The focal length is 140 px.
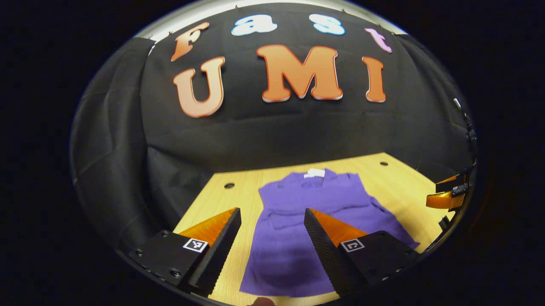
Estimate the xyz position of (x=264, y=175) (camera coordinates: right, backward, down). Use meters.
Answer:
(-0.041, -0.756, 0.130)

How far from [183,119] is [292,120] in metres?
0.608

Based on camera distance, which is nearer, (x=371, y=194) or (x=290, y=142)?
(x=371, y=194)

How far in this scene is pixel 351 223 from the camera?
0.316 meters

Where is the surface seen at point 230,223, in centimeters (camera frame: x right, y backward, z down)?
(-3.7, -10.7, 7.1)

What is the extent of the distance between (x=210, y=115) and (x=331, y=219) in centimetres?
71.6

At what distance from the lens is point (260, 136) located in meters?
0.694

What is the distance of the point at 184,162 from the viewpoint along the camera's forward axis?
0.765 m

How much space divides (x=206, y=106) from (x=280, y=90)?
15.13 inches

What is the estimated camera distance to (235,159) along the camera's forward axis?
767mm

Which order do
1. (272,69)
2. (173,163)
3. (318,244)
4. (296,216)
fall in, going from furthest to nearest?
(173,163)
(272,69)
(296,216)
(318,244)

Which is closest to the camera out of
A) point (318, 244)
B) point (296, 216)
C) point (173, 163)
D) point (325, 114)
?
point (318, 244)

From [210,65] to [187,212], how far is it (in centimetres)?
81.1

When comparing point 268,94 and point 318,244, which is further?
point 268,94

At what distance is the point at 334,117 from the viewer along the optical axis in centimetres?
62.2

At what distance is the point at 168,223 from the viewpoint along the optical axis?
0.652 metres

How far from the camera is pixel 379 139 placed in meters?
0.676

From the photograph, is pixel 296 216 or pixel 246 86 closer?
pixel 296 216

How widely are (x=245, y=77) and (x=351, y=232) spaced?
696mm

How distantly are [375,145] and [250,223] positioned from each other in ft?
2.870

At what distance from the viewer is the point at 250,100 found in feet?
1.963

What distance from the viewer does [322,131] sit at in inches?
26.61

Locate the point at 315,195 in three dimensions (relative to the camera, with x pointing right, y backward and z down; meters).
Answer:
(0.174, -0.505, 0.182)
